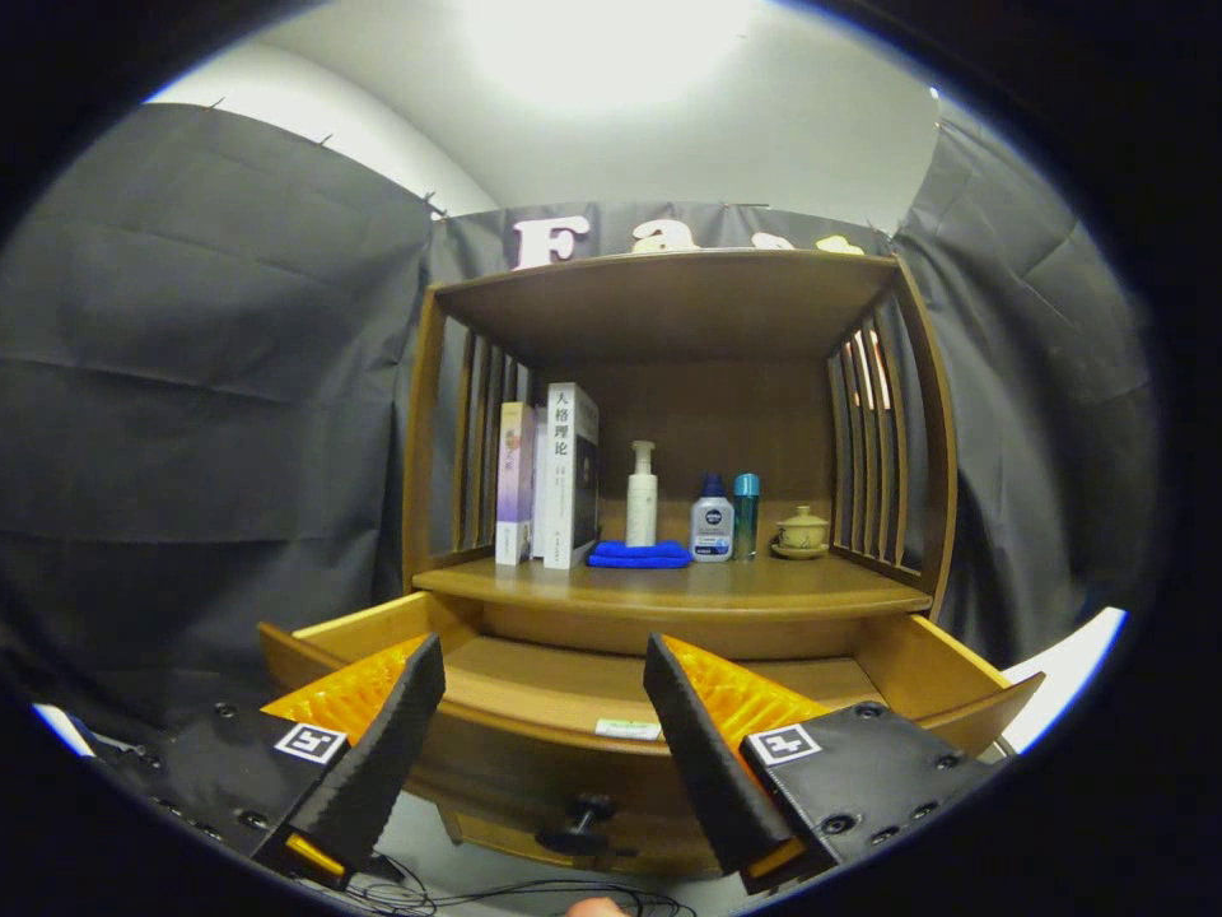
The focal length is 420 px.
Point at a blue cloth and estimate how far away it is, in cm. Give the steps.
Pixel: (666, 555)
Edges: (591, 554), (689, 554)
Span in pixels = 689 − 591 = 98 px
Real span ≈ 13.1 cm
Distance = focal length × real span / span in pixels = 420 × 13.1 / 98 = 56.1 cm
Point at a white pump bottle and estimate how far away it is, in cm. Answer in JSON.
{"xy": [643, 482], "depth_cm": 60.3}
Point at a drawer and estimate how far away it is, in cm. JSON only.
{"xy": [490, 727], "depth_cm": 16.7}
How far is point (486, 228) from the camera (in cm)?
162.0
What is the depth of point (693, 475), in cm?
67.9
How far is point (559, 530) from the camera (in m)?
0.53
